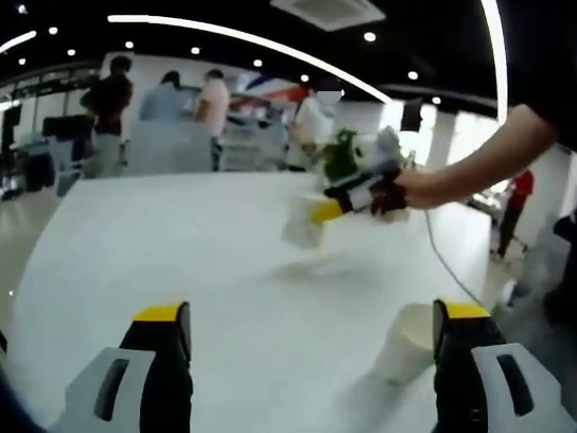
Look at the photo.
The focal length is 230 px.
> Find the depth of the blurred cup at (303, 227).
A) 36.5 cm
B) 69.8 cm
A
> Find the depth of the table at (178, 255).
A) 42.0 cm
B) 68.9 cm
A
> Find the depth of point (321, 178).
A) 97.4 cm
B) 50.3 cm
A
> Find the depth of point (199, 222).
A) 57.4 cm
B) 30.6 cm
A
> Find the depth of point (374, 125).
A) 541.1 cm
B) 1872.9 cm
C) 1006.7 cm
A
